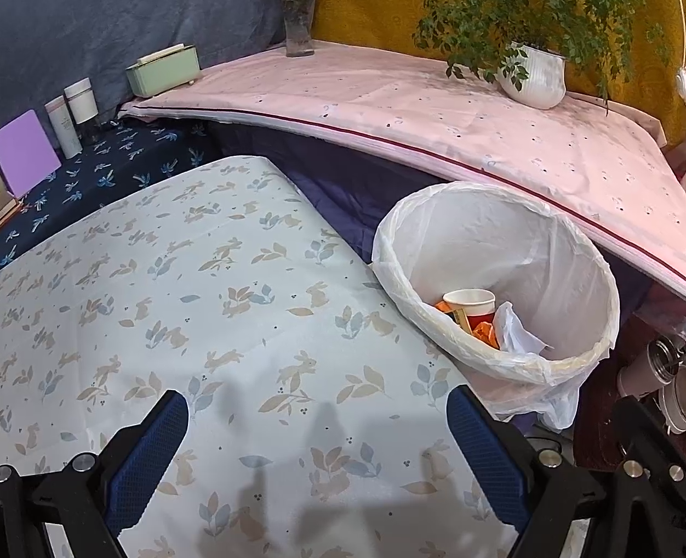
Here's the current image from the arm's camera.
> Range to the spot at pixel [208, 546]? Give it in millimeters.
~141 mm
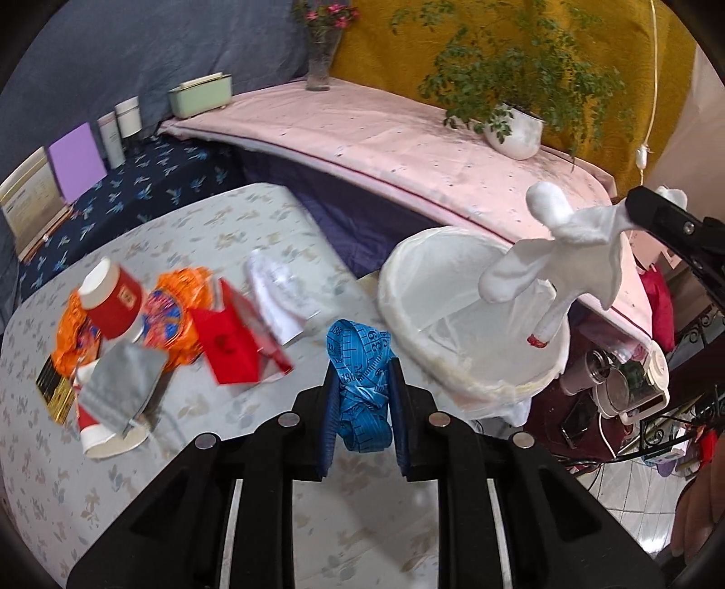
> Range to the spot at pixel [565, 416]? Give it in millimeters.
~488 mm
